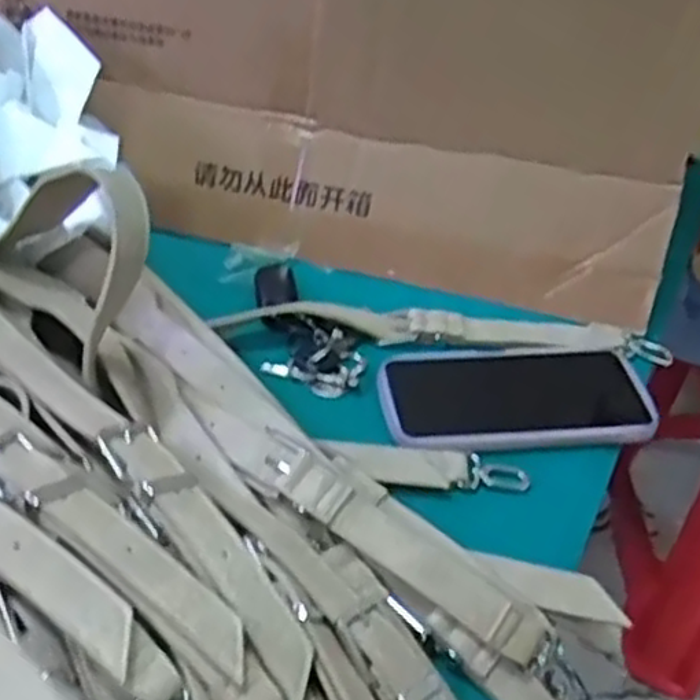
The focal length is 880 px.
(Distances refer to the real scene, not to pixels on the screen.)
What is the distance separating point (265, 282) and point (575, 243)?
23.6 cm

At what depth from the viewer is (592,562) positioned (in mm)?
1327

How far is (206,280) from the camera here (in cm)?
69.5

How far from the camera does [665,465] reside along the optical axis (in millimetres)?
1471

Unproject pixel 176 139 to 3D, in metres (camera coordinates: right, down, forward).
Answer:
(-0.142, -0.172, 0.717)

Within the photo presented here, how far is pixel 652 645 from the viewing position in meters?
1.196

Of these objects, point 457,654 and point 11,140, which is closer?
point 457,654

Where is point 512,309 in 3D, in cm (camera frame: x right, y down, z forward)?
(12.0, -3.0, 65.5)

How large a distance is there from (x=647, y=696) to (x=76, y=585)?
43.61 inches

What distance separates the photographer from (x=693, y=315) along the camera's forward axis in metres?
0.984

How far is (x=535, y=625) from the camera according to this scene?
43.3 cm

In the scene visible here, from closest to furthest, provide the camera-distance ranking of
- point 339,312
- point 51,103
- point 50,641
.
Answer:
point 50,641
point 339,312
point 51,103

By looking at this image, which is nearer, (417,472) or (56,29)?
(417,472)

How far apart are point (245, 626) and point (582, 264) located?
0.400 meters

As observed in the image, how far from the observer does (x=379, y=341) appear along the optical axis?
0.627m

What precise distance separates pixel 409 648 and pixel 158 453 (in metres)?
0.152

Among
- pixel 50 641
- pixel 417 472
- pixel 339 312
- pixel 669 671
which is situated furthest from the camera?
pixel 669 671

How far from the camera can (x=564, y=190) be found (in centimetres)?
63.1

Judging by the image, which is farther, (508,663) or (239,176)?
(239,176)

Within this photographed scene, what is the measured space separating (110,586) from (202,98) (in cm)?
48.7

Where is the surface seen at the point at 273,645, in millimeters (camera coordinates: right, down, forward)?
(-32, 125, 369)

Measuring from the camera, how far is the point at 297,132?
2.253ft

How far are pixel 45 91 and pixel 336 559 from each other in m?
0.458
